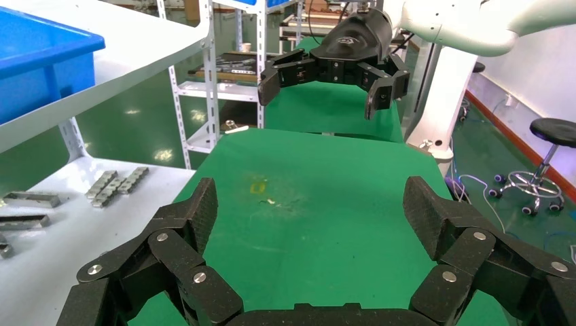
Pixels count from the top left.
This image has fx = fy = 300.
**Question:** In this picture, how far from the camera is point (131, 289)? Tell me briefly.
**Answer:** Approximately 9.8 cm.

**Question:** Say the depth of point (235, 214). Tell me briefly.
**Answer:** Roughly 56.2 cm.

**Question:** depth of point (438, 82)
Answer in a sentence.
**Answer:** Point (438, 82) sits about 145.2 cm away.

**Question:** Is point (92, 309) less than 4 cm out from the lens?
**Answer:** No

**Question:** In this photo, does point (422, 263) lie less than 30 cm from the point the shot was taken from?
**Answer:** No

**Question:** Camera distance of point (464, 158)? Tell me briefly.
**Answer:** Estimated at 222.8 cm.

**Question:** Checking: how far is point (529, 204) from my camera right now? Tell me briefly.
**Answer:** About 183.2 cm from the camera.

**Question:** how far away is point (92, 309) from point (235, 214)
Tell me briefly.
**Answer:** About 48.9 cm apart.

